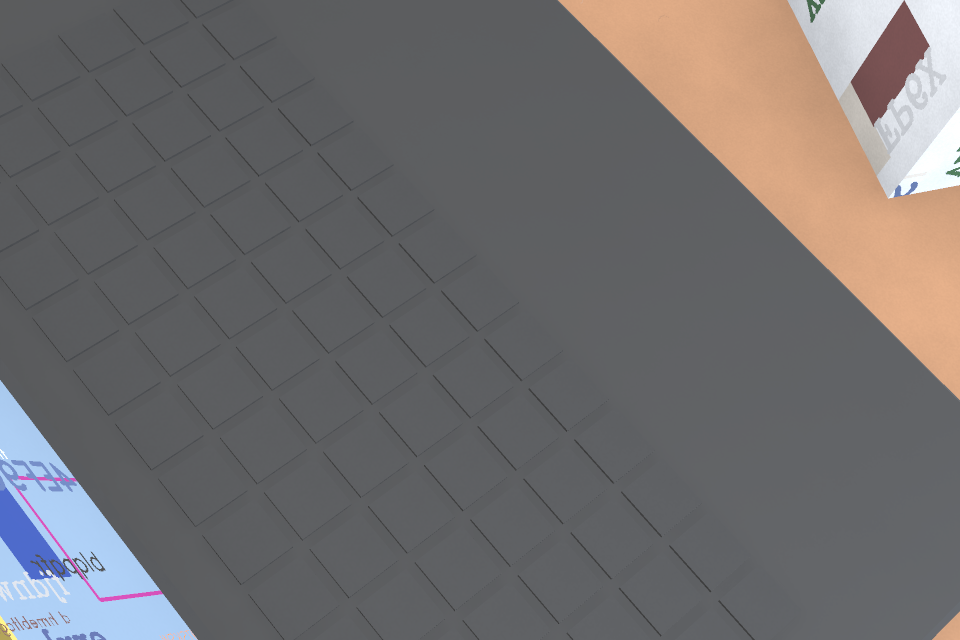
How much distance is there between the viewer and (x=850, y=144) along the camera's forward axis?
1.511 ft

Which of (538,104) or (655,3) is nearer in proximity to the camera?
(538,104)

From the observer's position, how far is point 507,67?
43.5 centimetres

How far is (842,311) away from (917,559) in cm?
7.7

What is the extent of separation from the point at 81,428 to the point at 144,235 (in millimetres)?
59

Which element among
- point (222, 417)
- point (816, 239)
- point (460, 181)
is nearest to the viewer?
point (222, 417)

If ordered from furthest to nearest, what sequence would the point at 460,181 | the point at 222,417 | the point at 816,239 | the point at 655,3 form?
the point at 655,3
the point at 816,239
the point at 460,181
the point at 222,417

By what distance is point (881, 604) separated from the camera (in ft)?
1.214

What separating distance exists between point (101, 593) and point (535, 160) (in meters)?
0.188

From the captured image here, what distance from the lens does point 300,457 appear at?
14.20 inches

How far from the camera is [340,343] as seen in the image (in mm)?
377

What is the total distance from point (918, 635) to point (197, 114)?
249 mm

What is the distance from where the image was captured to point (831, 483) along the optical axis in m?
0.385

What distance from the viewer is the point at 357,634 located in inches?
13.40

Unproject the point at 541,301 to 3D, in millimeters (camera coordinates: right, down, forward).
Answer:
(18, -5, 396)

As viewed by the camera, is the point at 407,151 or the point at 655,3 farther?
the point at 655,3

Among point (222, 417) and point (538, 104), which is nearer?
point (222, 417)

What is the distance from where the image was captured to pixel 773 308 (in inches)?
16.11

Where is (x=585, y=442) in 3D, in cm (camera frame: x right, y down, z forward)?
(2.9, 3.3, 37.6)

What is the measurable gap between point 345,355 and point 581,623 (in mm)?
95

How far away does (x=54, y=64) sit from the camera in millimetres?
404

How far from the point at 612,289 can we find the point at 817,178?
94 mm

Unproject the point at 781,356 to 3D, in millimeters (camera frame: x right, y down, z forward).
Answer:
(88, 11, 402)
